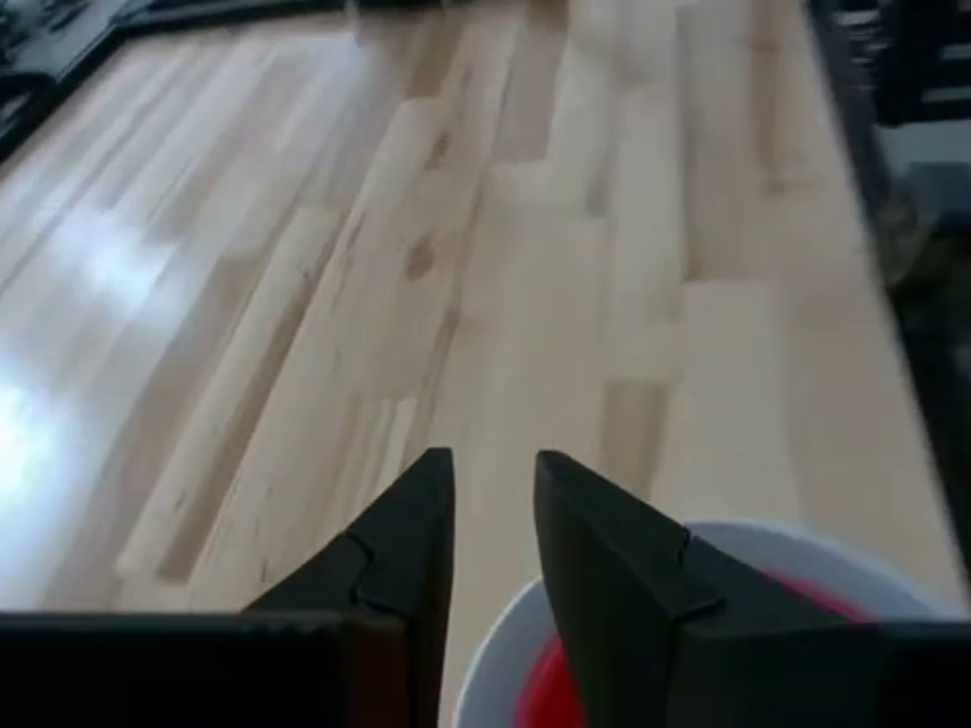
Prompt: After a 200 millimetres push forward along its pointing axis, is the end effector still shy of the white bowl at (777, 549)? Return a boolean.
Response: False

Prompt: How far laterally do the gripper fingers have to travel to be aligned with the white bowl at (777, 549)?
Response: Right by 103 millimetres

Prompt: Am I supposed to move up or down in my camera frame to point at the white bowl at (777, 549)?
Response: Down

